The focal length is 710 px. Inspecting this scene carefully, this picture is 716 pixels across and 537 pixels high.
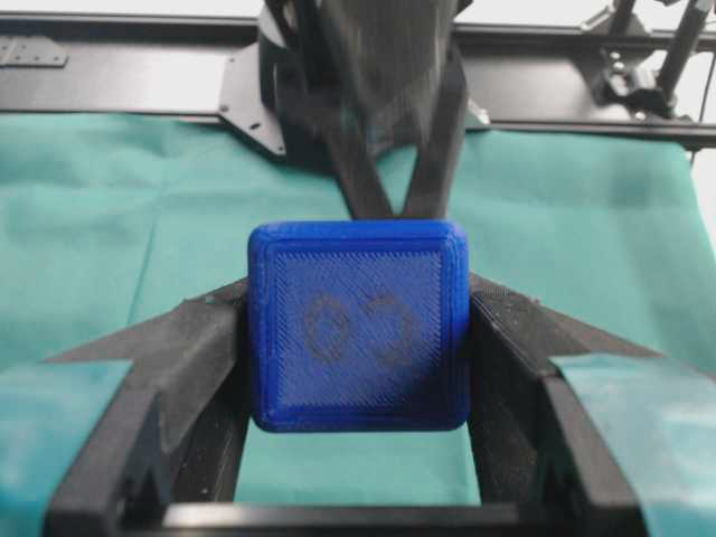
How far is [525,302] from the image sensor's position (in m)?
0.138

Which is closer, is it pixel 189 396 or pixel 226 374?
pixel 189 396

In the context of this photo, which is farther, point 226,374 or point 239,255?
point 239,255

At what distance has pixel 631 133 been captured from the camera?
67.0 centimetres

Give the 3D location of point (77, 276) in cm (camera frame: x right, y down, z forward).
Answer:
(-20.6, 1.0, 54.6)

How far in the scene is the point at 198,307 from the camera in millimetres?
134

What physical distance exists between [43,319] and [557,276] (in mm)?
393

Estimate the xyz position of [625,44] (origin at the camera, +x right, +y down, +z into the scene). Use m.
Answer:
(0.308, -0.242, 0.779)

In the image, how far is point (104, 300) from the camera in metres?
0.533

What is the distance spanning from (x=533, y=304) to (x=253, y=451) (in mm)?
354

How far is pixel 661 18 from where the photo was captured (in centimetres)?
80.3

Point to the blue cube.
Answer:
[358, 324]

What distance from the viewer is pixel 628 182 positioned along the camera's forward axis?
63.5 cm

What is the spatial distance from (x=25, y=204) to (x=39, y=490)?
0.562 m

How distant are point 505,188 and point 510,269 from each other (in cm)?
9.2

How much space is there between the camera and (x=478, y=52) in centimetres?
76.7

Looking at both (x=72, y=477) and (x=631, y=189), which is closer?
(x=72, y=477)

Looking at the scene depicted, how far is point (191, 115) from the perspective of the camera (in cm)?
66.0
